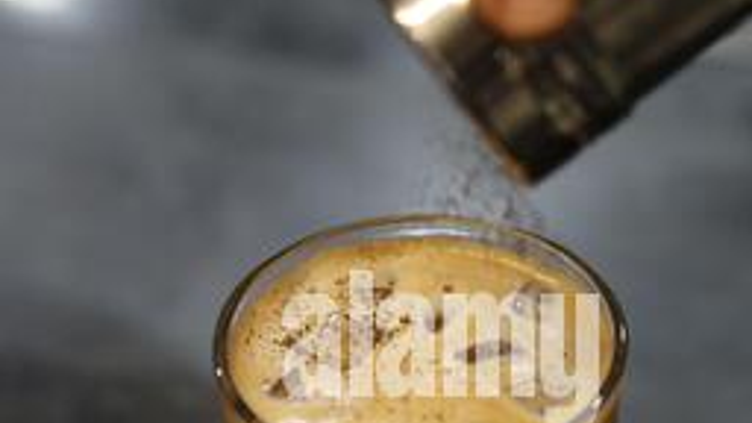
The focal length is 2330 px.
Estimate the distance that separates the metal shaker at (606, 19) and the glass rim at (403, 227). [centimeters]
10.7 cm
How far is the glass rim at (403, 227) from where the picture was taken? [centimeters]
54.4 cm
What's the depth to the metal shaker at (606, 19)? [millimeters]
451 mm
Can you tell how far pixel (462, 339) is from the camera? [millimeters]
514 mm
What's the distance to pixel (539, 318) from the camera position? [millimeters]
517 mm
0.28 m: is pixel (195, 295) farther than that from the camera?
yep
